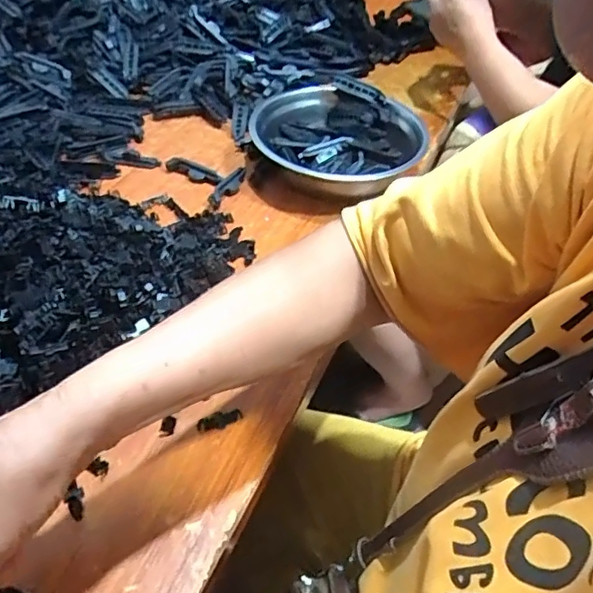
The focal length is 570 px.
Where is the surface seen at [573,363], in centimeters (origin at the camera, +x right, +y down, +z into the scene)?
(12.5, 3.0, 25.7)

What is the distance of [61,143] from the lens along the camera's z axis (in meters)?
0.678

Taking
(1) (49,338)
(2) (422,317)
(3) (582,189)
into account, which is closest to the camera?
(3) (582,189)

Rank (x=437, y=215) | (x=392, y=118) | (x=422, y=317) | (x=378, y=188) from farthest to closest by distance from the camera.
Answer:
1. (x=392, y=118)
2. (x=378, y=188)
3. (x=422, y=317)
4. (x=437, y=215)

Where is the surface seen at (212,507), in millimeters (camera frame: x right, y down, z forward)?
(-59, 149, 401)

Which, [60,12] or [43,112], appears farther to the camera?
[60,12]

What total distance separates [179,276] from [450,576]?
1.131 ft

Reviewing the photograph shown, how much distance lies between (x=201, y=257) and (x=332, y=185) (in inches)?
6.86

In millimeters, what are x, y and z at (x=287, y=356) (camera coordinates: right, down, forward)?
(-5, 38, 359)

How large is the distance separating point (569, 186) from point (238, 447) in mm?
294

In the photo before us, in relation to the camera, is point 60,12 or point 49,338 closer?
point 49,338

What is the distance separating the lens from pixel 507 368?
29.3 centimetres

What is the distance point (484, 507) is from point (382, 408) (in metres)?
0.820

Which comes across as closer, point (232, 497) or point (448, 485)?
point (448, 485)

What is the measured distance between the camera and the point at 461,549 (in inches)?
11.27

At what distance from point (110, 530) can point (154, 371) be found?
0.146 m

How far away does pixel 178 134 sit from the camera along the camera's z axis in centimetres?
75.9

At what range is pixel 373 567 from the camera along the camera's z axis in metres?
0.426

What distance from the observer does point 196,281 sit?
53.7 cm

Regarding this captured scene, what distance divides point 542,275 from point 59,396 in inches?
10.14

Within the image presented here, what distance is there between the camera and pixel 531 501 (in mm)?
266

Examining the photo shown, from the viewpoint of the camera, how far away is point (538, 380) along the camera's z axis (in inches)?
10.67

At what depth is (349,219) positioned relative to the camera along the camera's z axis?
0.386 metres
